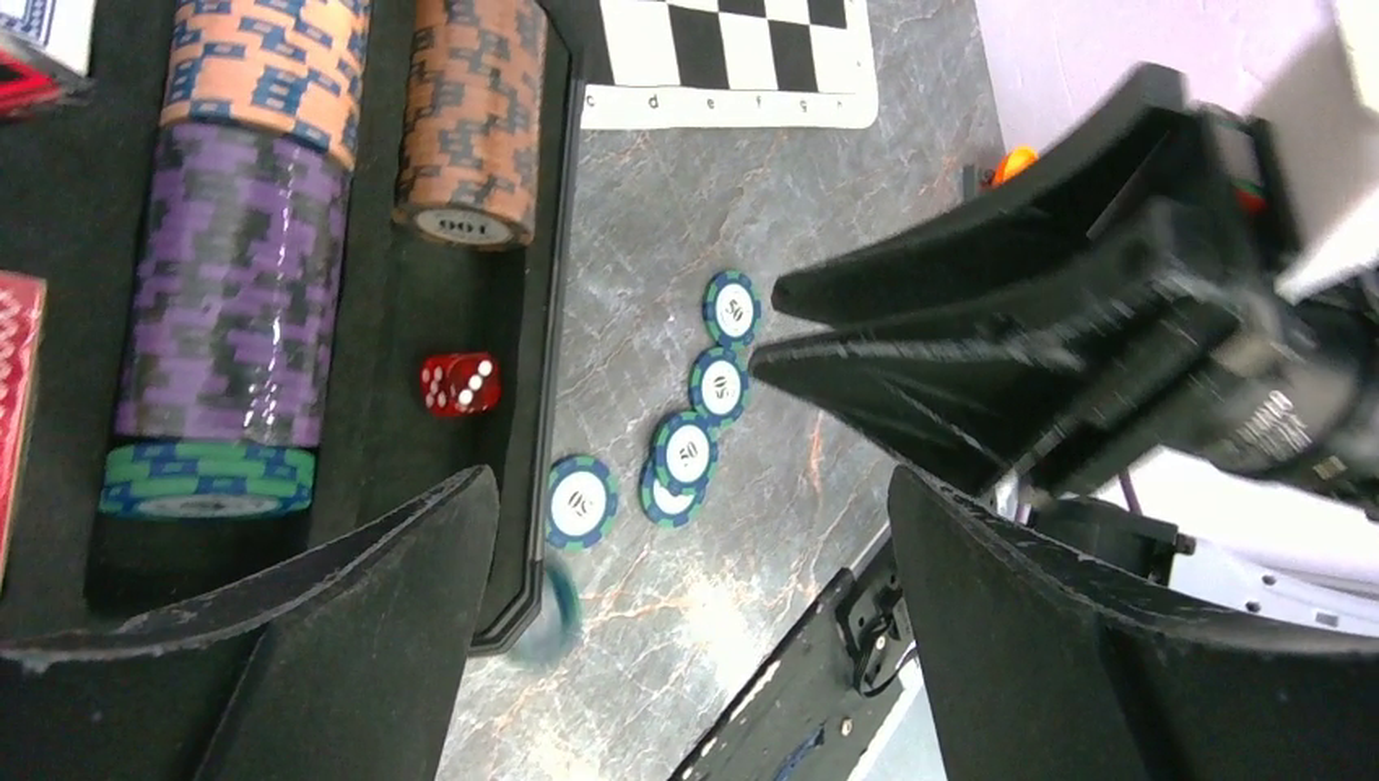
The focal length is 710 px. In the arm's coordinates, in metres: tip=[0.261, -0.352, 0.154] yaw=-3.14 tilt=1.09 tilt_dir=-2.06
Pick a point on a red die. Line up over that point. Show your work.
Red die: at (459, 384)
Spot straight below the gripper: (505, 459)
Gap right in the picture ≈ -0.012 m
Gap up in the picture ≈ 0.022 m
Picture right, in the arm's axes = (cos(yaw), sin(yaw)) = (cos(-3.14), sin(-3.14)) = (-1.000, -0.002)
Picture up, in the arm's axes = (-sin(yaw), cos(yaw)) = (0.002, -1.000)
Move = gap right · picture right + gap up · picture up = -0.012 · (-1.000, -0.002) + 0.022 · (0.002, -1.000) = (0.012, -0.022) m
Goal = tip + move = (0.261, -0.352) + (0.012, -0.022) = (0.273, -0.374) m
Distance to move = √(0.012² + (-0.022)²) = 0.025 m
Lined up before the move (within 0.02 m)? 0.025 ≥ 0.02, so no
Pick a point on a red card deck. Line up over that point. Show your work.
Red card deck: at (17, 391)
Spot straight below the gripper: (505, 459)
Gap right in the picture ≈ -0.105 m
Gap up in the picture ≈ 0.018 m
Picture right, in the arm's axes = (cos(yaw), sin(yaw)) = (cos(-3.14), sin(-3.14)) = (-1.000, -0.002)
Picture up, in the arm's axes = (-sin(yaw), cos(yaw)) = (0.002, -1.000)
Move = gap right · picture right + gap up · picture up = -0.105 · (-1.000, -0.002) + 0.018 · (0.002, -1.000) = (0.105, -0.018) m
Goal = tip + move = (0.261, -0.352) + (0.105, -0.018) = (0.366, -0.370) m
Distance to move = √(0.105² + (-0.018)²) = 0.107 m
Lined up before the move (within 0.02 m)? 0.107 ≥ 0.02, so no
